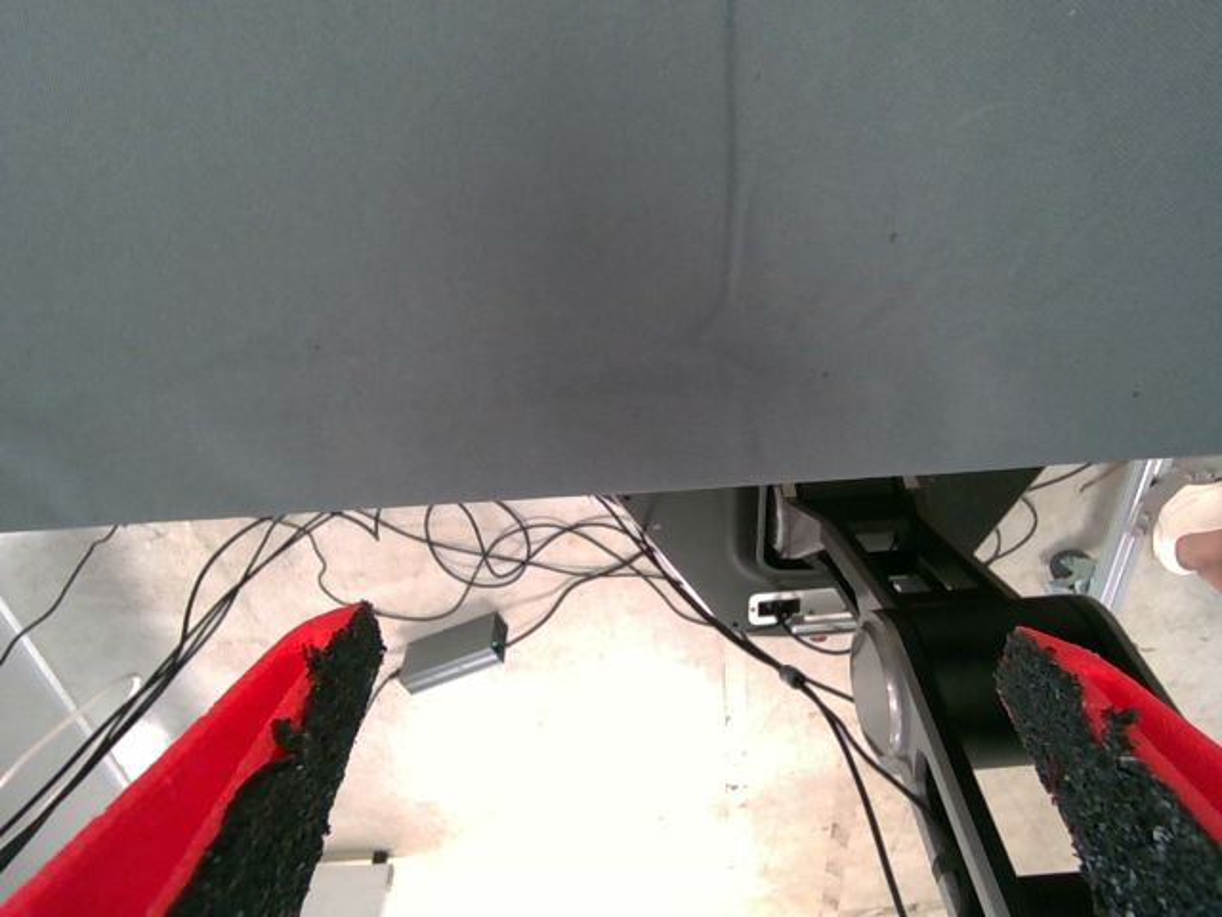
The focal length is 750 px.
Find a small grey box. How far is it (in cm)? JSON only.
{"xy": [464, 648], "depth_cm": 140.2}
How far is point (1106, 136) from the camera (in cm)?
20.1
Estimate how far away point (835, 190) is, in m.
0.21
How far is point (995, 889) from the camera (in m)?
0.41
